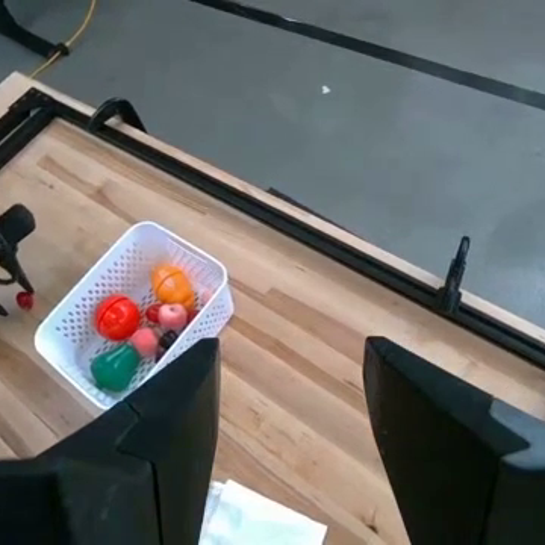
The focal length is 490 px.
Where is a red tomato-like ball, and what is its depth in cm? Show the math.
Pixel: (115, 317)
Edge pixels: (103, 337), (130, 298)
Apparent size = √((130 - 103)² + (337 - 298)²) = 47 px
Real size ≈ 5.5 cm
Depth = focal length × real size / apparent size = 490 × 5.5 / 47 = 57.3 cm
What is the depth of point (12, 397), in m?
0.602
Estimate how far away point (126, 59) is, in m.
2.345
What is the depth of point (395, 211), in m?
1.681
